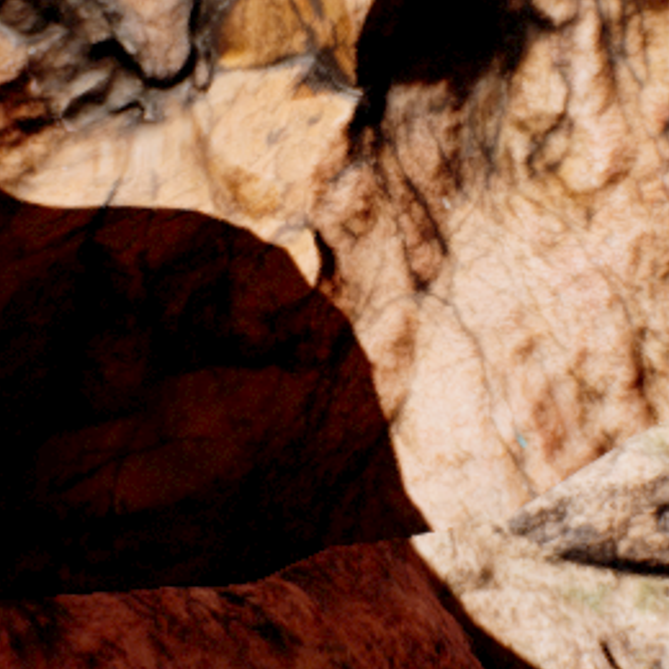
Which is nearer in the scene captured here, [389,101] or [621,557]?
[621,557]

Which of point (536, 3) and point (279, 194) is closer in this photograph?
point (279, 194)

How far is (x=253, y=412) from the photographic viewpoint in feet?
34.8

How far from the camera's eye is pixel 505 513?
10.6 metres

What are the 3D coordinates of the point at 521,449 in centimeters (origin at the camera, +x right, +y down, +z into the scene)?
(253, 152, 1110)

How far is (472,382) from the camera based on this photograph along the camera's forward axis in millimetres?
11347

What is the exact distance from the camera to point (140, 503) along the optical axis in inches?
394

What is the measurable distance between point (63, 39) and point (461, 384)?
9.48 meters

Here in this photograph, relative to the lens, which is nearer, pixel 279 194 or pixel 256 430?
pixel 256 430

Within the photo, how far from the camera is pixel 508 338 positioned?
11777 millimetres

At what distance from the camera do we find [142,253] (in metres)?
12.4

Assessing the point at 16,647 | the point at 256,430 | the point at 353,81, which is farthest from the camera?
the point at 353,81

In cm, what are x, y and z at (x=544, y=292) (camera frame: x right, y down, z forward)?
(315, -65, 1223)

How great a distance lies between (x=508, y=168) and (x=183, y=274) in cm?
574

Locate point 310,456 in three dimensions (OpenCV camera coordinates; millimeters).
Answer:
(-297, 1539, 10580)

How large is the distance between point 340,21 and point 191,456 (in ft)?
22.9

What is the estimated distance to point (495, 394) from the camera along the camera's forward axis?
1128 centimetres

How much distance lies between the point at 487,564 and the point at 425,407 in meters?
2.41

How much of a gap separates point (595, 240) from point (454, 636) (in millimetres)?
7247

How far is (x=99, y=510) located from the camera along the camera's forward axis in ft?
33.2

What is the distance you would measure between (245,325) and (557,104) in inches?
258

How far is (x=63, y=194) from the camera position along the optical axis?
1348 centimetres

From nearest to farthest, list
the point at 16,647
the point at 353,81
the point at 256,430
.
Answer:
the point at 16,647
the point at 256,430
the point at 353,81
